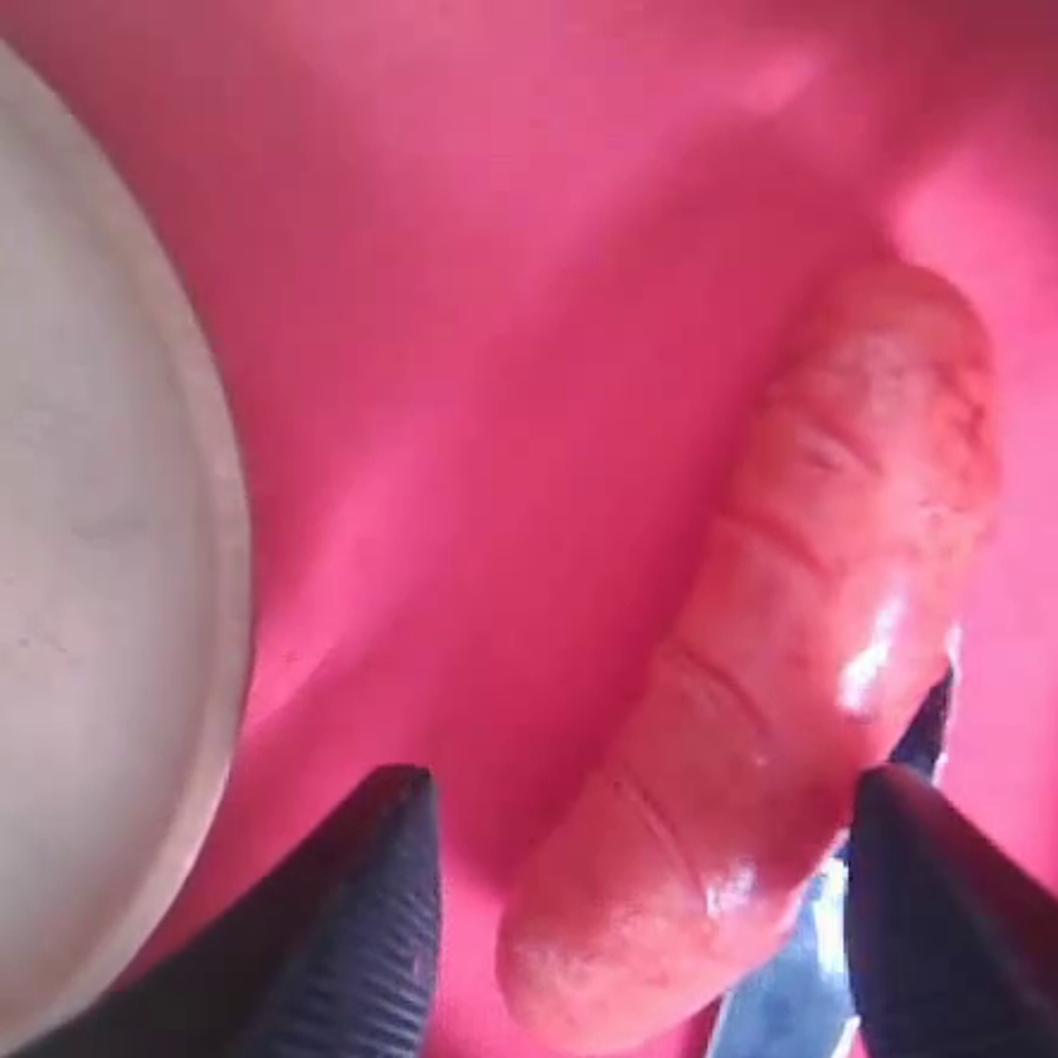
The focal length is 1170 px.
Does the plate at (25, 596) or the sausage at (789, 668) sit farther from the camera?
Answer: plate
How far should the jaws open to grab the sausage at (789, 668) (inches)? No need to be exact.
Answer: 1
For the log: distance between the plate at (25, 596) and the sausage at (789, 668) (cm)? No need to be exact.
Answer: 9
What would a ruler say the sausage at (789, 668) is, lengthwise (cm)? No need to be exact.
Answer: 9
